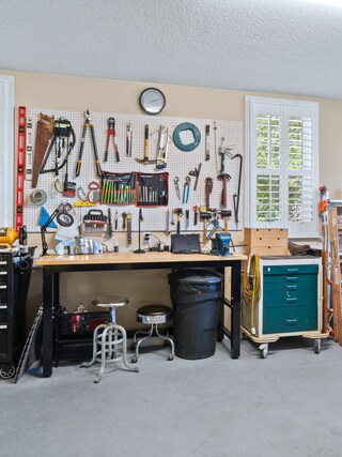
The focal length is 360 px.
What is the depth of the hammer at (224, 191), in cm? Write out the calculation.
Edges: (224, 172), (224, 209)
Actual size across the view ≈ 41.5 cm
Size in the image = 209 - 172 = 37 px
Distance = focal length * actual size / size in the image = 360 * 41.5 / 37 = 403.8 cm
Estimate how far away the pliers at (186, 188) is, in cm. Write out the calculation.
Edges: (187, 176), (185, 204)
Actual size across the view ≈ 31.2 cm
Size in the image = sqrt((187 - 185)^2 + (204 - 176)^2) = 28 px
Distance = focal length * actual size / size in the image = 360 * 31.2 / 28 = 401.1 cm
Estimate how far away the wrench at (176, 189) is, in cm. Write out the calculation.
Edges: (175, 176), (178, 200)
Actual size across the view ≈ 26.8 cm
Size in the image = sqrt((178 - 175)^2 + (200 - 176)^2) = 24 px
Distance = focal length * actual size / size in the image = 360 * 26.8 / 24 = 402.0 cm
